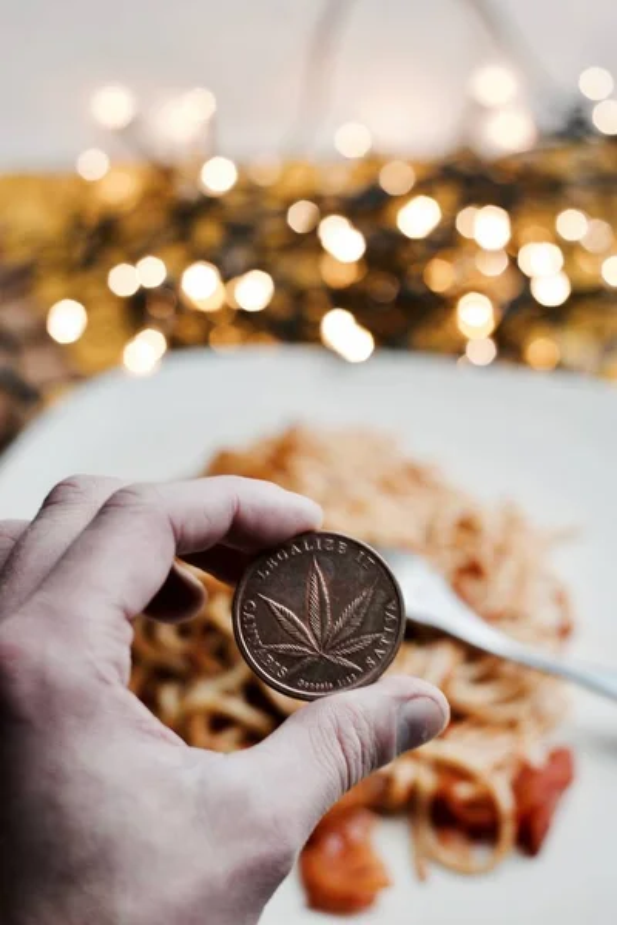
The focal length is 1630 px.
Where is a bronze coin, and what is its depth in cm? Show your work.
Location: (318, 615)
Endpoints: (235, 634), (401, 597)
Apparent span = √((401 − 235)² + (634 − 597)²) = 170 px
Actual span ≈ 3.9 cm
Depth = focal length × actual span / apparent span = 1630 × 3.9 / 170 = 37.4 cm
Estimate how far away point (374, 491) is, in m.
0.533
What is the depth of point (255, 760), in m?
0.338
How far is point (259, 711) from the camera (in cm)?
47.8
